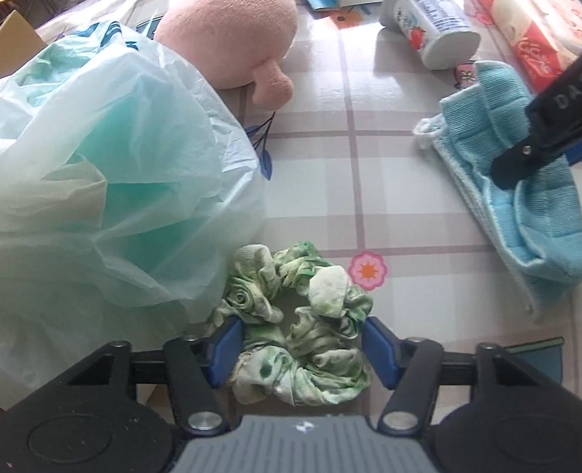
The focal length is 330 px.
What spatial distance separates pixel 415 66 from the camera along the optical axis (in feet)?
0.713

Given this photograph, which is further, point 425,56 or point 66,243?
point 425,56

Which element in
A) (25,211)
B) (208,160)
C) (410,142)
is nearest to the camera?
(25,211)

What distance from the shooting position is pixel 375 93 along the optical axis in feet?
0.697

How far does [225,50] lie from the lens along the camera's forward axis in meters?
0.176

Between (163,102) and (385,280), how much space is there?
0.141m

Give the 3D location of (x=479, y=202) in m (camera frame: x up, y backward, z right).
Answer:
(0.021, -0.175, 0.112)

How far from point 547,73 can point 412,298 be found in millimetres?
215

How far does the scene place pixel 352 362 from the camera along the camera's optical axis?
5.80 inches

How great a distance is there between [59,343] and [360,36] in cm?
27.8

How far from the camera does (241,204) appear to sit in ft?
0.519

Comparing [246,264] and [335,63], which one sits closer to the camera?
[246,264]

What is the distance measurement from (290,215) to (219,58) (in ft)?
0.350

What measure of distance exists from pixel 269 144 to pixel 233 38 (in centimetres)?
7.3

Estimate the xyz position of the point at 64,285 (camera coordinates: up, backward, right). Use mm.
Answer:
(-16, -92, -76)

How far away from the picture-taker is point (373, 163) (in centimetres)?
19.8

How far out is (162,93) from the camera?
9.6cm

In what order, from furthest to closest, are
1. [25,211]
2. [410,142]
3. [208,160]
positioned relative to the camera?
[410,142] → [208,160] → [25,211]

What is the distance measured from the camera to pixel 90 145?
0.089 m

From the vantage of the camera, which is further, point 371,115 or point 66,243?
point 371,115

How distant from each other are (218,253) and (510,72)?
0.655 feet

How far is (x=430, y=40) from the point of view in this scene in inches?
7.37

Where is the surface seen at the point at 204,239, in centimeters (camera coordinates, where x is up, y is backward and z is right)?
(-0.1, -14.3, -3.8)
